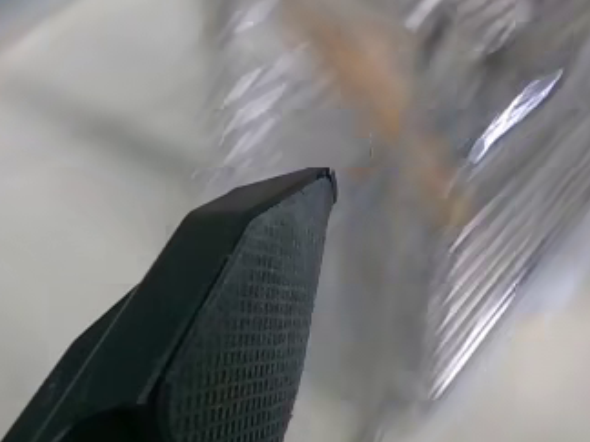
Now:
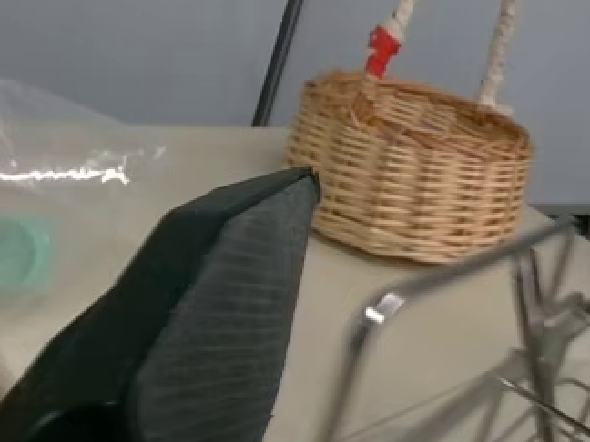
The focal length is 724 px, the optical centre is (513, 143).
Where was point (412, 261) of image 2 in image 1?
out of view
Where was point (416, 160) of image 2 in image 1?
out of view
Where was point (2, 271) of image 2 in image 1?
out of view
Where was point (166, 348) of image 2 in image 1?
on the gripper
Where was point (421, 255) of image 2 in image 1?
out of view
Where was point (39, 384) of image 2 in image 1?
on the gripper
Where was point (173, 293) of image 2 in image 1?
on the gripper
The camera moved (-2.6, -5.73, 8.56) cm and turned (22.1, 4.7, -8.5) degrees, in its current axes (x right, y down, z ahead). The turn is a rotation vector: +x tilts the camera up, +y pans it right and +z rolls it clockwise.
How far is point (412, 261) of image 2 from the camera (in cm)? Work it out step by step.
In image 1: out of view, so can't triangulate
Depth by eye ~ 52.4 cm
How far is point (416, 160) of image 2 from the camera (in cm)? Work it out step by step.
In image 1: out of view, so can't triangulate
Depth by eye ~ 49.5 cm
